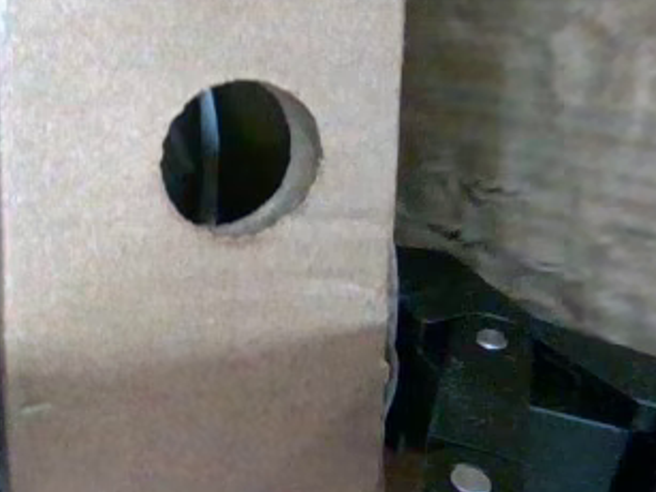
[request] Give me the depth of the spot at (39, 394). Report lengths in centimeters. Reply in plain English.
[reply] Approximately 11.5 centimeters.
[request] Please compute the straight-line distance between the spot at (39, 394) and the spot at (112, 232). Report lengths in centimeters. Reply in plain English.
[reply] Approximately 2.3 centimeters.
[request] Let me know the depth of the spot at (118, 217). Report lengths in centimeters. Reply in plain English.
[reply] Roughly 11.3 centimeters from the viewpoint.
